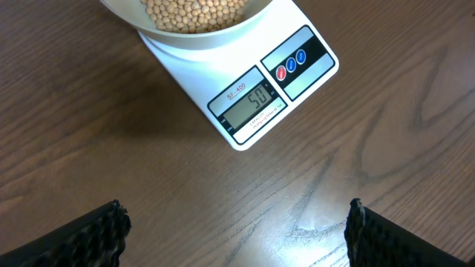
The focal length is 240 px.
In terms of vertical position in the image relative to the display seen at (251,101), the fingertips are further down.
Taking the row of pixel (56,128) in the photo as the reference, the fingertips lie below it.
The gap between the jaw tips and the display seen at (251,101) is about 17.1 cm.
